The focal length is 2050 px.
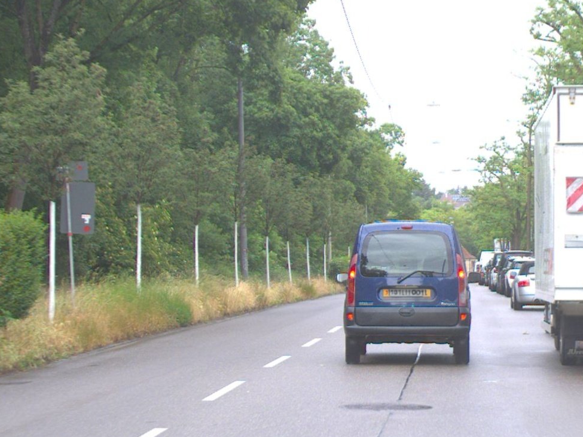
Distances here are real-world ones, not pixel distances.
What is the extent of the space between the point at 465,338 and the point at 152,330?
38.9 ft

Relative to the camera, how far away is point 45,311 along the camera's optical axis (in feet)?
92.6

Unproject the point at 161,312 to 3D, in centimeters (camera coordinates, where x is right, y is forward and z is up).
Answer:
(-239, 3793, -173)

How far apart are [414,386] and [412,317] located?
368cm

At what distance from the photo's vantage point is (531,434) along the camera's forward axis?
1640 cm

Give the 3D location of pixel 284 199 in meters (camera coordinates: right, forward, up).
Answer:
(-0.23, 69.10, 0.61)

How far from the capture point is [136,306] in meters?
36.3

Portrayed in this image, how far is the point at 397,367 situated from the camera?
82.6 ft

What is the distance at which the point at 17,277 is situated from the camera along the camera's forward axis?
26.9m

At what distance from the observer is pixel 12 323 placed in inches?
1054

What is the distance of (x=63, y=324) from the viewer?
32676mm

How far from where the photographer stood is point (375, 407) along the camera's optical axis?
1899 centimetres

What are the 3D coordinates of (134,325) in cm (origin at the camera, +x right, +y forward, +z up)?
(-269, 3511, -182)

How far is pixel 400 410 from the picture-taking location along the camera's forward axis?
18.8m
